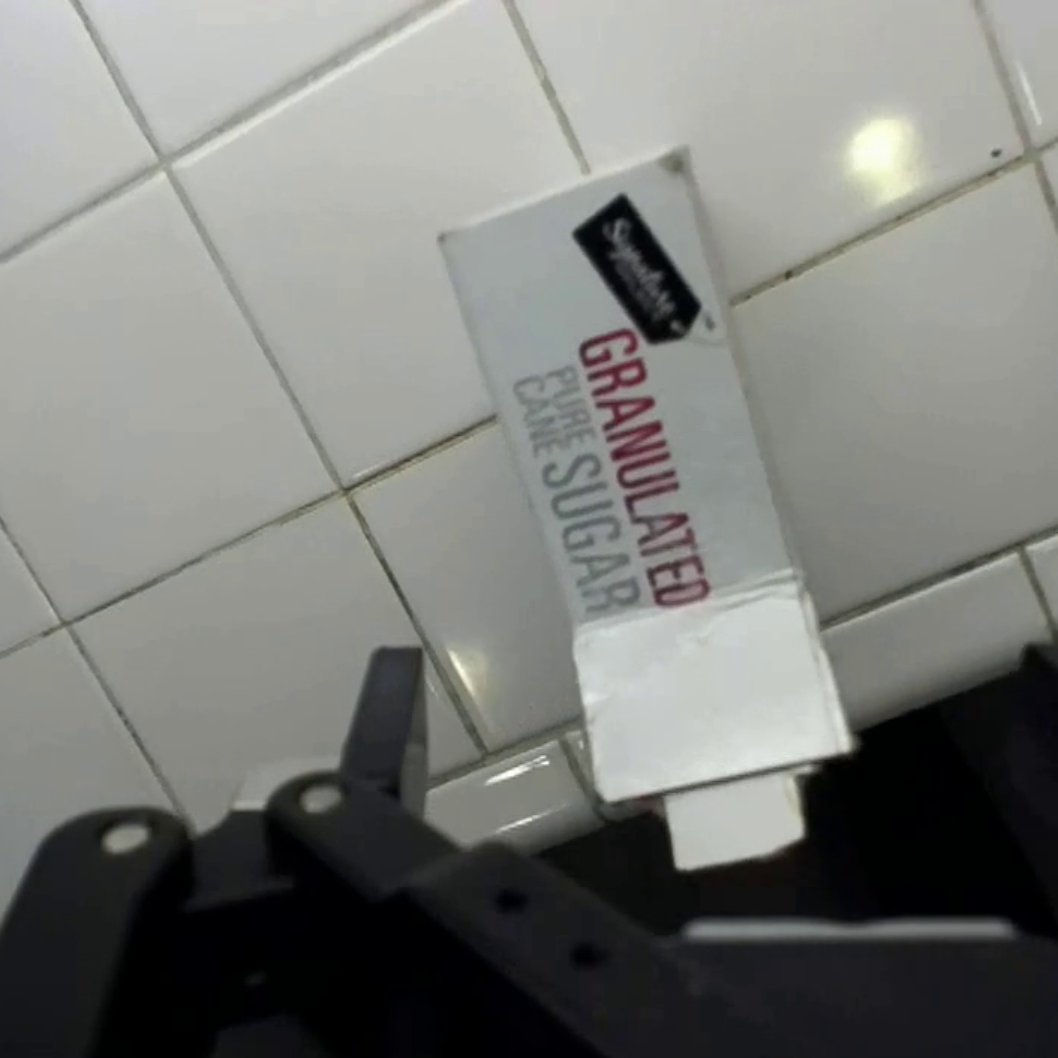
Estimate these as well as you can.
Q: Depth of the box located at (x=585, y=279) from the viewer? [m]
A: 0.163 meters
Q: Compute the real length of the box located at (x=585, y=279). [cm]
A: 10.1 centimeters
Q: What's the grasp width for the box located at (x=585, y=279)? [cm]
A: 3.6 centimeters
